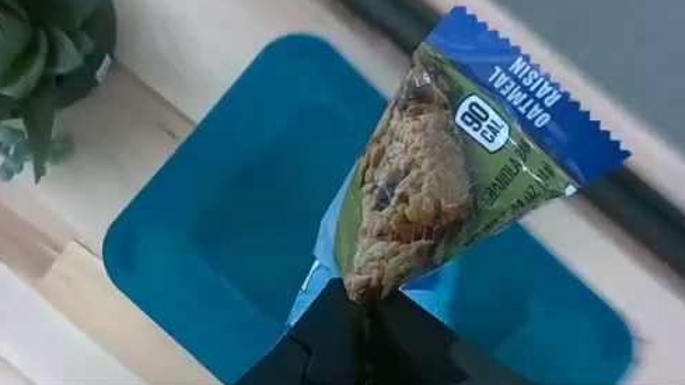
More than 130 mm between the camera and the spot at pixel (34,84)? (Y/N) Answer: Y
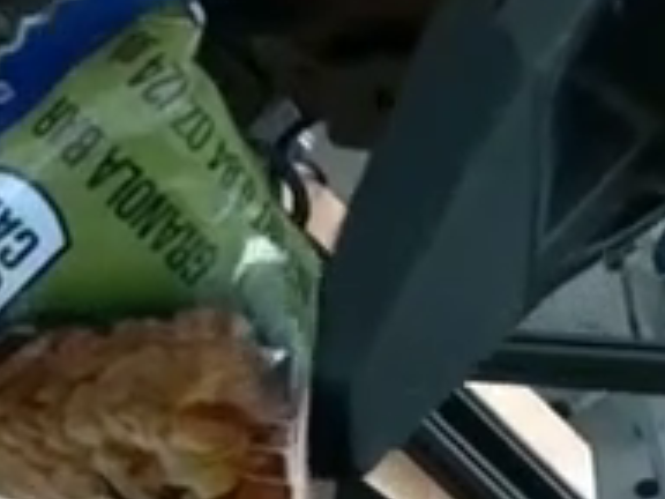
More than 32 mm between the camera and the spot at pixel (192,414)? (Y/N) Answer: Y
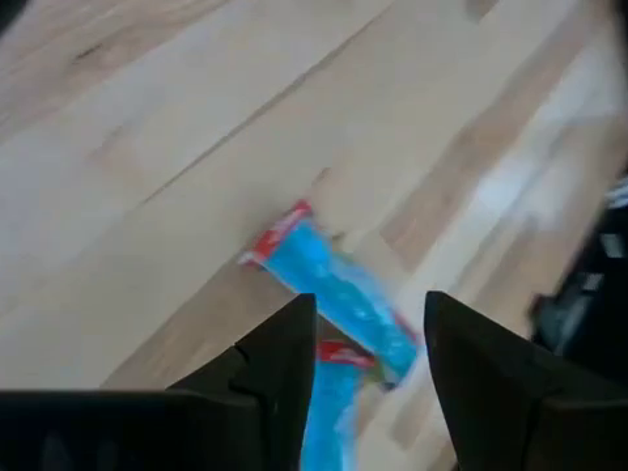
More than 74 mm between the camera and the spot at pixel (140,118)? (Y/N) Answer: Y
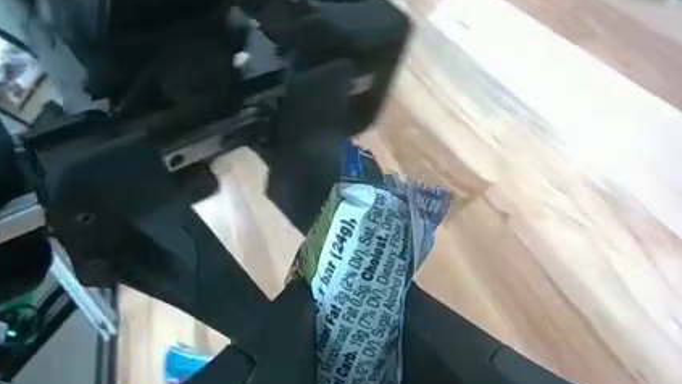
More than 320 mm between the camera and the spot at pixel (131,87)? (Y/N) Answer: N
